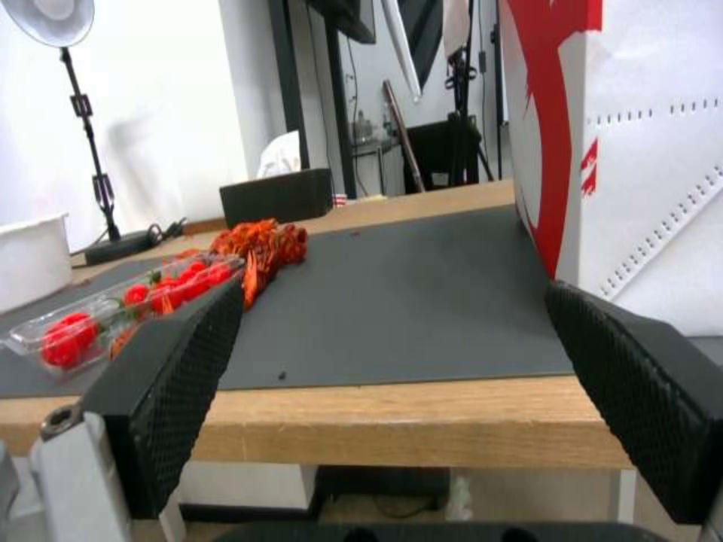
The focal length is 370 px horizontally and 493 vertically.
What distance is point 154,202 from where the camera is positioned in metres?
1.021

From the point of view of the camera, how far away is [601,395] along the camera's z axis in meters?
0.096

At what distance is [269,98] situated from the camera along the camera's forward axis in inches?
42.17

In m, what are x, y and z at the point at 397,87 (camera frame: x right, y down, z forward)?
(0.245, -1.035, 2.745)

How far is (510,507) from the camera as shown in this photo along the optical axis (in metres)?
1.097

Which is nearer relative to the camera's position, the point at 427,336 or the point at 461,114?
the point at 427,336

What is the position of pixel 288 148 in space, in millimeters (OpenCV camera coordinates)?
(-176, -209, 832)

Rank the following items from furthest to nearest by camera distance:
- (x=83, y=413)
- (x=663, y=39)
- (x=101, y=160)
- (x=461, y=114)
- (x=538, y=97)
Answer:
(x=461, y=114) → (x=101, y=160) → (x=538, y=97) → (x=663, y=39) → (x=83, y=413)

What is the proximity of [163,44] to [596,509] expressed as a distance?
1530 millimetres

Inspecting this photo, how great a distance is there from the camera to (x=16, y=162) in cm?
107.7

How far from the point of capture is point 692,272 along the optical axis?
0.685ft

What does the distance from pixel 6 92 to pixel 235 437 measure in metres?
1.318

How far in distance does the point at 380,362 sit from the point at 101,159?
3.670ft

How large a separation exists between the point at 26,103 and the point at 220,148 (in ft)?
2.013

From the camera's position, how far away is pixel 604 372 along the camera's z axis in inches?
3.71

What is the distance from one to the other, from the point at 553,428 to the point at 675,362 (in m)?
0.117

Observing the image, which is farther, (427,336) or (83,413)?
(427,336)

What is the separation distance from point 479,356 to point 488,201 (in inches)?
16.51

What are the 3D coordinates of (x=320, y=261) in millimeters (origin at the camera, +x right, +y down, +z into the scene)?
(-59, -8, 483)

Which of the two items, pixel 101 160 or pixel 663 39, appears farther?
pixel 101 160

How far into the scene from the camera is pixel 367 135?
6.642 ft

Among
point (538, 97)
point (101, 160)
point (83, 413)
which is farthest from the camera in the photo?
point (101, 160)

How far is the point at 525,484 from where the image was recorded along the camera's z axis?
3.800 feet
